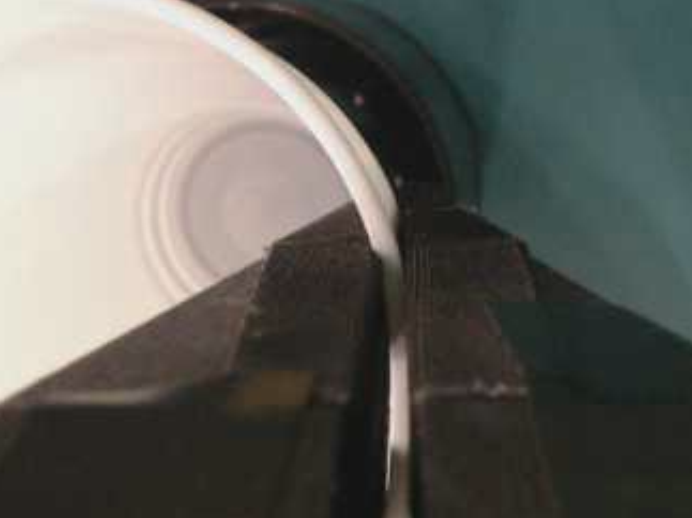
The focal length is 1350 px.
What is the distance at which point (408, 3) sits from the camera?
26.7cm

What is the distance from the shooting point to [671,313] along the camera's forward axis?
0.270 metres

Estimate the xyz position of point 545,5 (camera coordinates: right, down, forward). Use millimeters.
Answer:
(39, -50, 263)

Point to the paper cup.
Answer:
(69, 249)

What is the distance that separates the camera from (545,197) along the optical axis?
0.886ft

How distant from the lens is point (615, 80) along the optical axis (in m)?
0.263

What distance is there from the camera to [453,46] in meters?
0.268

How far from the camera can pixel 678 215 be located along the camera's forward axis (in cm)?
26.6

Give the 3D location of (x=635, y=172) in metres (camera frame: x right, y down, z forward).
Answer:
(0.058, -0.017, 0.266)

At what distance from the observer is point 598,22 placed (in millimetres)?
261

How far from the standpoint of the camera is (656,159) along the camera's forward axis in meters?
0.264

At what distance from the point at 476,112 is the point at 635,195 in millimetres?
36

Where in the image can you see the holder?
[380, 90]
